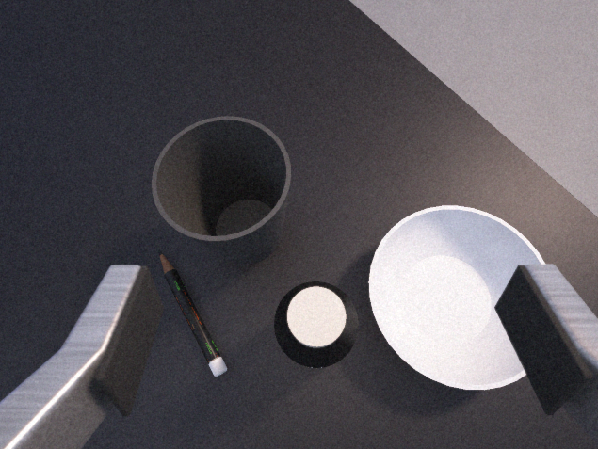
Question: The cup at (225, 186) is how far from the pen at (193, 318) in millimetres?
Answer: 108 mm

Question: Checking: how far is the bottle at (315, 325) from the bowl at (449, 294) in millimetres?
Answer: 155 mm

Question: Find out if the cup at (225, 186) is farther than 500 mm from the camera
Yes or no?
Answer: no

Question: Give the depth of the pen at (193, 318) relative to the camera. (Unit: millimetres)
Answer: 292 mm

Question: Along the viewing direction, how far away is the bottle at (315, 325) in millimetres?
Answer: 190 mm

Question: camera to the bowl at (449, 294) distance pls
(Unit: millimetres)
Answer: 299 mm

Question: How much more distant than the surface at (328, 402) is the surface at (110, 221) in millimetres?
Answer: 58 mm

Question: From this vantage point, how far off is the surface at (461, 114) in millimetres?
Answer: 363 mm

